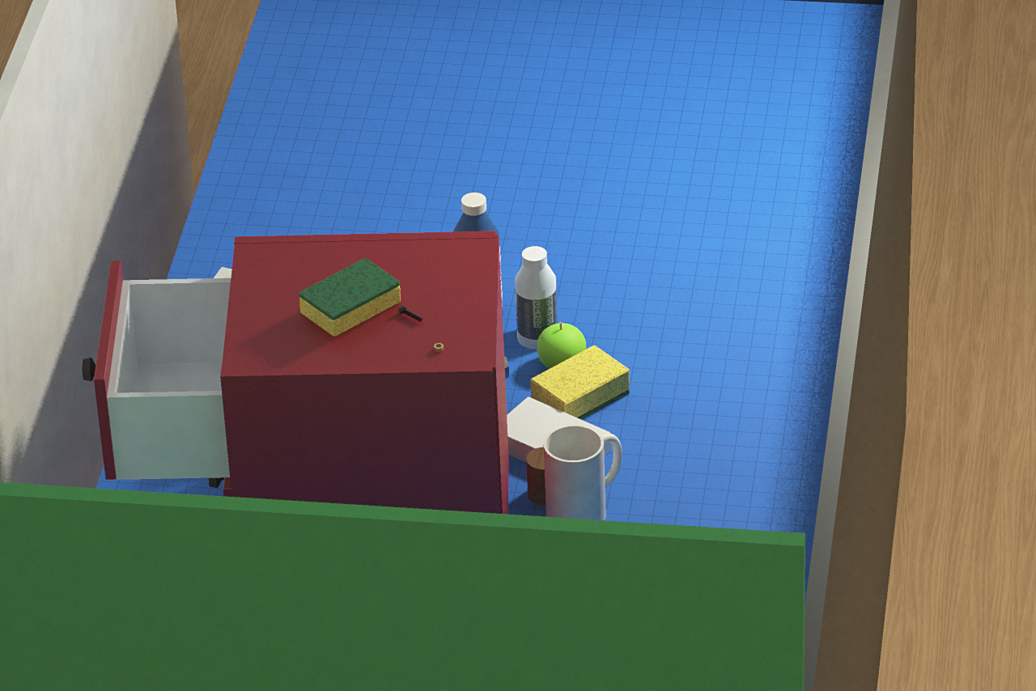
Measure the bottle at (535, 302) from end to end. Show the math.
Actual size ≈ 12.2 cm
Edge pixels: (534, 246), (537, 340)
Size in the image = √((537 − 534)² + (340 − 246)²) = 94 px
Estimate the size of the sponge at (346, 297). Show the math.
Actual size ≈ 10.5 cm
Edge pixels: (308, 318), (390, 275)
Size in the image = √((390 − 308)² + (318 − 275)²) = 93 px
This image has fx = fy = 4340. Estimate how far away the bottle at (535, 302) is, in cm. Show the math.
Distance = focal length × actual size ÷ size in the image = 4340 × 12.2 ÷ 94 = 563.3 cm
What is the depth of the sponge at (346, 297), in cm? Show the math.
Distance = focal length × actual size ÷ size in the image = 4340 × 10.5 ÷ 93 = 490.0 cm
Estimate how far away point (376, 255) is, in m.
4.939
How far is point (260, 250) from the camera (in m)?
4.954
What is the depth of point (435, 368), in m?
4.768
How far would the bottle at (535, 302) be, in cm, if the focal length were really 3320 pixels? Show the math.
Distance = focal length × actual size ÷ size in the image = 3320 × 12.2 ÷ 94 = 430.9 cm
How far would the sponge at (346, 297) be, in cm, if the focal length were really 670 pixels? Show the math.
Distance = focal length × actual size ÷ size in the image = 670 × 10.5 ÷ 93 = 75.6 cm
